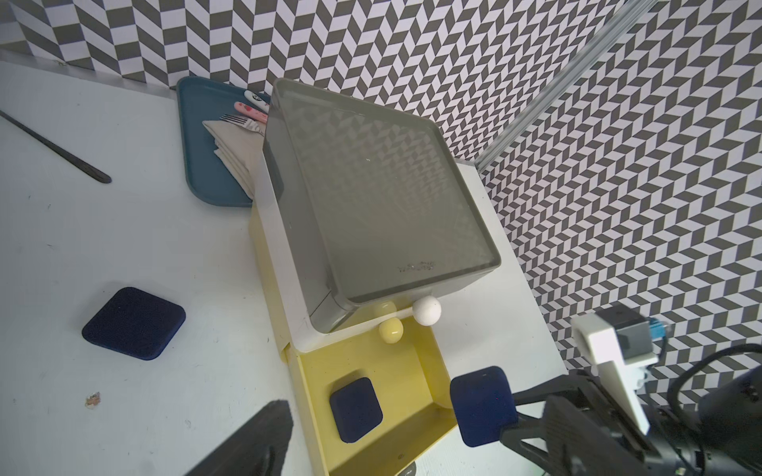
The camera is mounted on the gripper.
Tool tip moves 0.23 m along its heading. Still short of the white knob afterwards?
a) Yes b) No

b) No

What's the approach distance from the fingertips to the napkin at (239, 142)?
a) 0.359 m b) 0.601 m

a) 0.359 m

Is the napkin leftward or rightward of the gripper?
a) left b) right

a) left

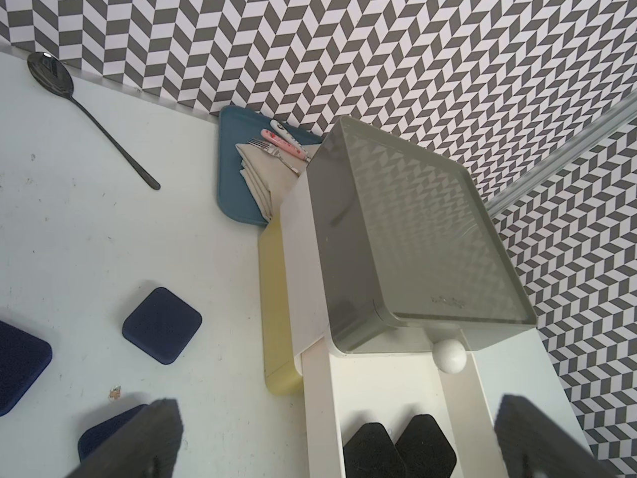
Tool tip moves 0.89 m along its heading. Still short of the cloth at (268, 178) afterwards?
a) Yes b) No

b) No

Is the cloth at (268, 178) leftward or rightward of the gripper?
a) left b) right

a) left

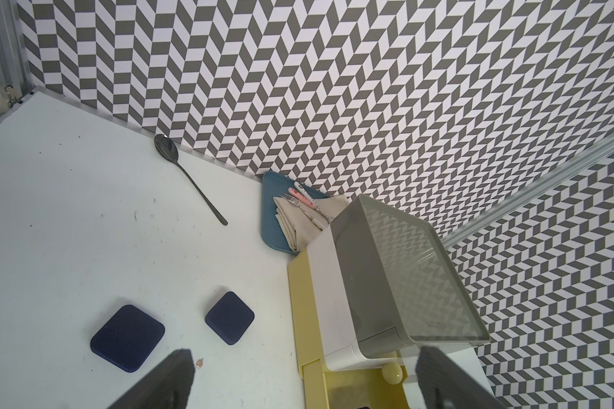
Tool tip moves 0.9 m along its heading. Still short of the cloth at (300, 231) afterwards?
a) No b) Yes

a) No

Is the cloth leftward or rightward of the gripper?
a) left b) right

b) right

